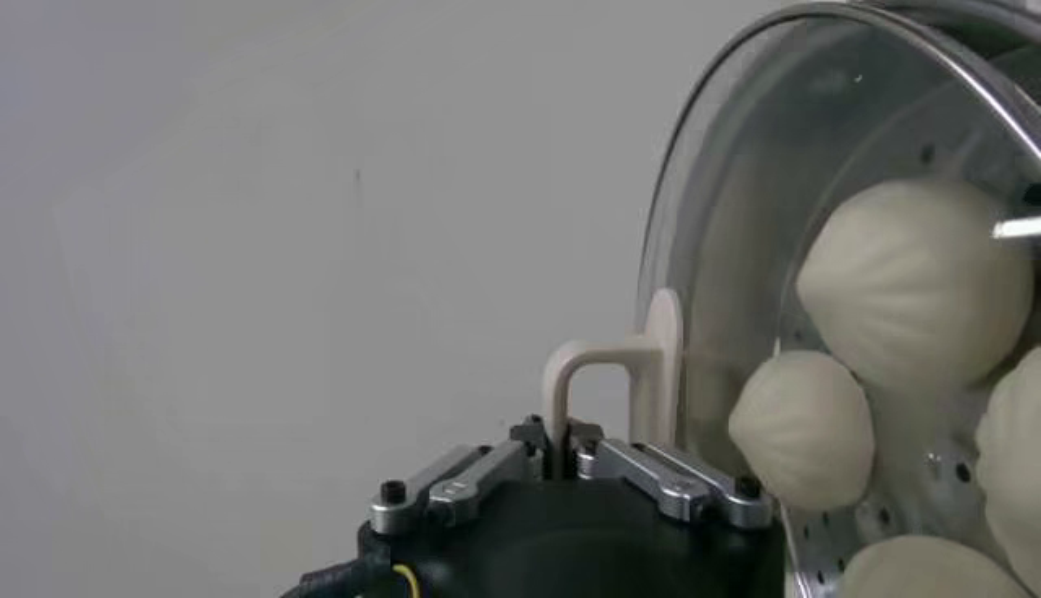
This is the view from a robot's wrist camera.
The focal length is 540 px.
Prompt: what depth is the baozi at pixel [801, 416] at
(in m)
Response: 0.245 m from the camera.

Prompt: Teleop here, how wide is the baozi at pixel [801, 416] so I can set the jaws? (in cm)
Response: About 6.2 cm, judging by the image.

